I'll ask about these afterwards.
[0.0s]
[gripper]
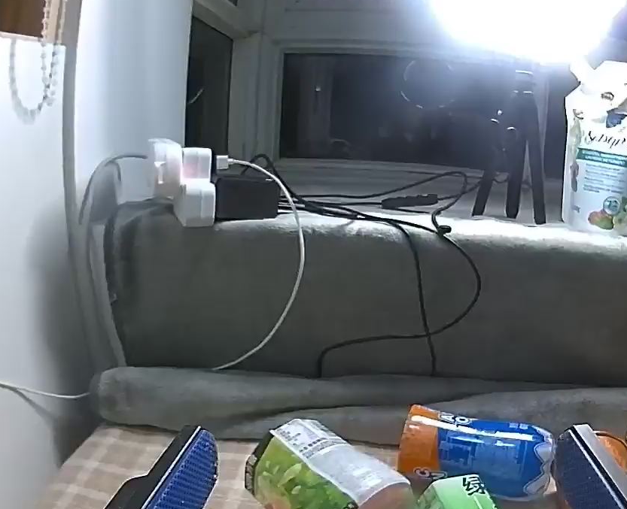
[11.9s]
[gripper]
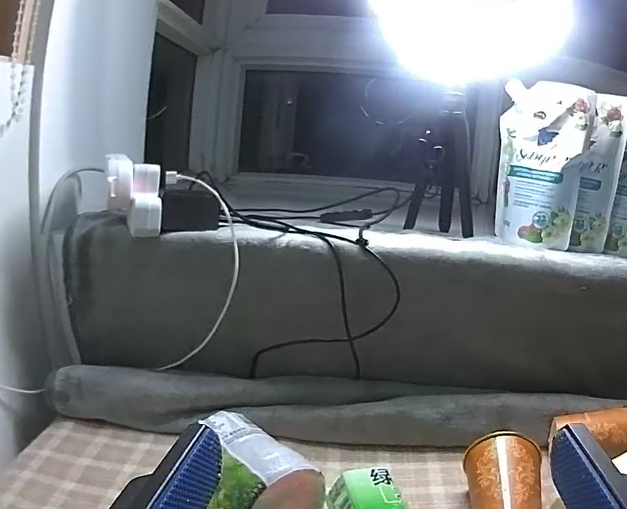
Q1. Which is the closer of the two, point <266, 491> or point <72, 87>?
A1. Point <266, 491> is closer.

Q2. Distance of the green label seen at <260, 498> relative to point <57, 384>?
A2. Straight line: 30.4 centimetres.

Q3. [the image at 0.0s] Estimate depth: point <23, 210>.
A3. 39.2 centimetres from the camera.

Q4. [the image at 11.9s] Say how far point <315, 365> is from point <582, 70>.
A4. It comes to 114.1 centimetres.

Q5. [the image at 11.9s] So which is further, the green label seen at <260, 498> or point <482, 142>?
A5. Point <482, 142> is further away.

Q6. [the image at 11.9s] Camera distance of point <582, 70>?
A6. Around 107.0 centimetres.

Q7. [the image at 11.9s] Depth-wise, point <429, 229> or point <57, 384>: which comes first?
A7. Point <57, 384> is closer.

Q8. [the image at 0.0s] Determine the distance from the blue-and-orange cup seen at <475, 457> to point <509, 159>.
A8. I get 31.6 centimetres.

